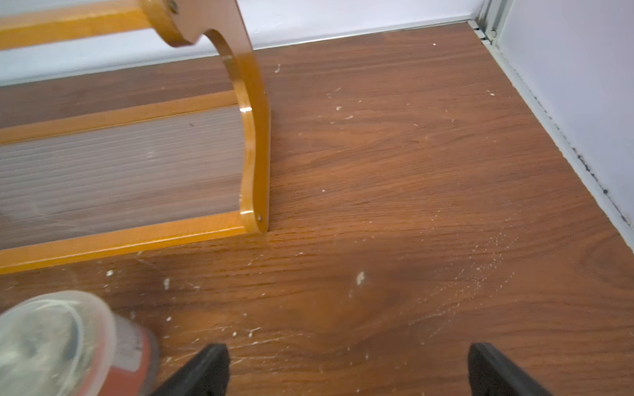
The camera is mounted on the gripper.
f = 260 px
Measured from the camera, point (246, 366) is 19 centimetres away.
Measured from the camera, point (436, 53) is 39 centimetres away.
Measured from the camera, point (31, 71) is 47 centimetres away.
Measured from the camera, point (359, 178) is 27 centimetres away.
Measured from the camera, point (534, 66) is 32 centimetres away.
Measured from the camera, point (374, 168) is 28 centimetres away.
